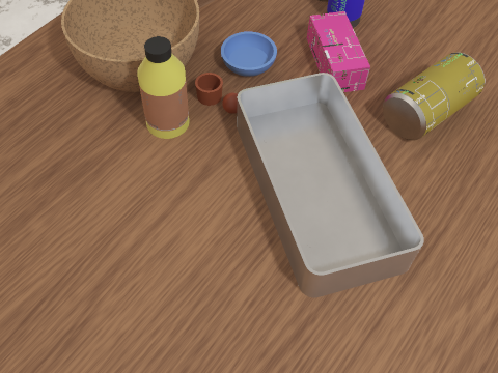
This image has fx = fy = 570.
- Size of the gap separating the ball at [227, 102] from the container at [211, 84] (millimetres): 9 mm
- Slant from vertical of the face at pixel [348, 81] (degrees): 0 deg
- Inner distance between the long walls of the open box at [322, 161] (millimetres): 121 mm
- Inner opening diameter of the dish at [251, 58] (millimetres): 69 mm
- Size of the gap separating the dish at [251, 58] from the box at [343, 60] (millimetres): 55 mm
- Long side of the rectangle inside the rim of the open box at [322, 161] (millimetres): 257 mm
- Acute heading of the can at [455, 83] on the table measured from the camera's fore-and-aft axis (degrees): 47 deg
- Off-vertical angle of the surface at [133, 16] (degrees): 29 deg
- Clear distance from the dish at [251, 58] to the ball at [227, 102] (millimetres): 41 mm
